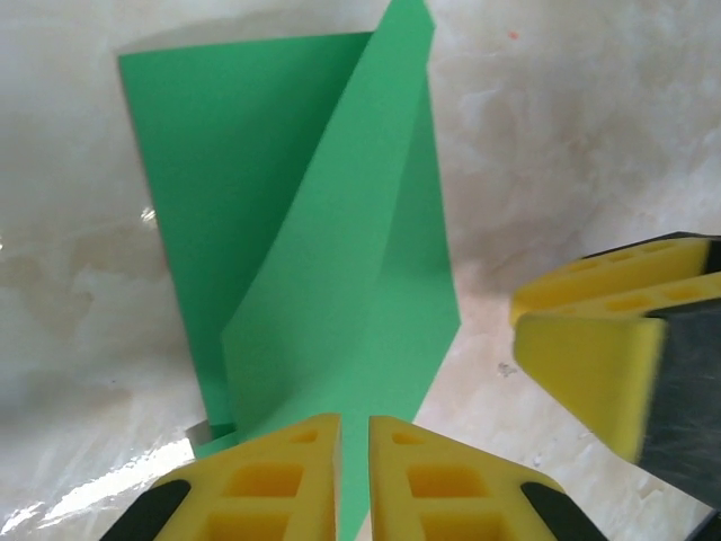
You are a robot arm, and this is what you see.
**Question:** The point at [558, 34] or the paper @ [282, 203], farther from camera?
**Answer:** Between the point at [558, 34] and the paper @ [282, 203], the one lying at greater depth is the point at [558, 34].

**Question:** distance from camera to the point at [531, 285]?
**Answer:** Looking through the camera, the point at [531, 285] is about 13.9 centimetres away.

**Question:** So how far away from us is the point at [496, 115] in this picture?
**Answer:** Judging by eye, the point at [496, 115] is 16.7 centimetres from the camera.

